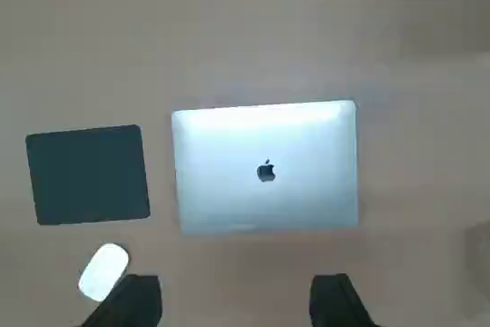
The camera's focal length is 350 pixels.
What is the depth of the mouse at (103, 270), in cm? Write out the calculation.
Physical size: about 11.3 cm
Opposite edges: (85, 296), (122, 247)
Apparent size = sqrt((122 - 85)^2 + (296 - 247)^2) = 61 px
Distance from the camera = focal length * physical size / apparent size = 350 * 11.3 / 61 = 64.8 cm
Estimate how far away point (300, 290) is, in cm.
61.9
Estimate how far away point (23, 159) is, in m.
0.62
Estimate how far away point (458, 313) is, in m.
0.61
